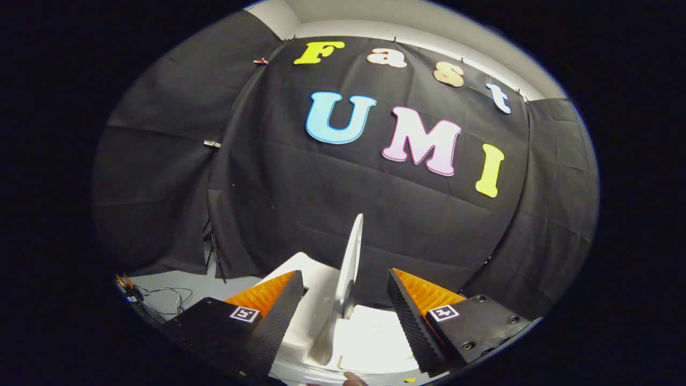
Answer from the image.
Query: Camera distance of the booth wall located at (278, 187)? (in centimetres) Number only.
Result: 82.2
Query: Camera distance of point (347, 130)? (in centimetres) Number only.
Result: 74.7
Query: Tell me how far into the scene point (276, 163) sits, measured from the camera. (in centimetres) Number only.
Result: 80.6
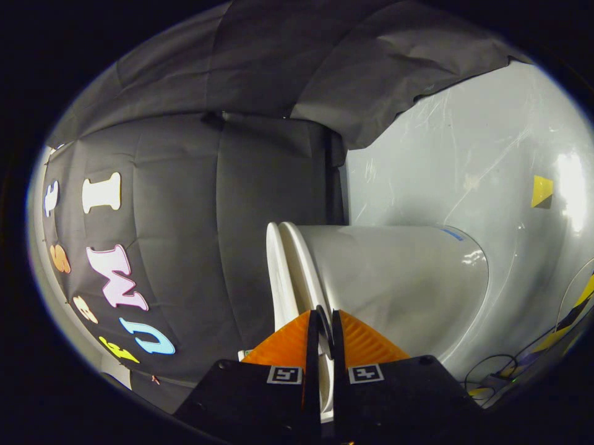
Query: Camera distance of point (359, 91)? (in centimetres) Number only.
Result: 46.7
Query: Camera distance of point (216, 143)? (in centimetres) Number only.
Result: 62.6
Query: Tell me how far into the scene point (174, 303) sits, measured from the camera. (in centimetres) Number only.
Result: 67.9
